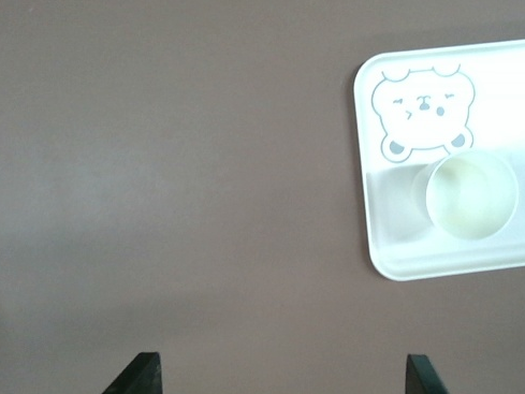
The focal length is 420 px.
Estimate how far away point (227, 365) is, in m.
0.432
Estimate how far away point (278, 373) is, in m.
0.434
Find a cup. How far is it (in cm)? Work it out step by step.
Location: (467, 192)
Endpoints: (448, 156), (486, 236)
Size in pixels = sqrt((486 - 448)**2 + (236 - 156)**2) = 89 px
True size ~ 8.8 cm
Distance from the camera = focal length * true size / size in pixels = 420 * 8.8 / 89 = 41.5 cm
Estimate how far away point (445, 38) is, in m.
0.405
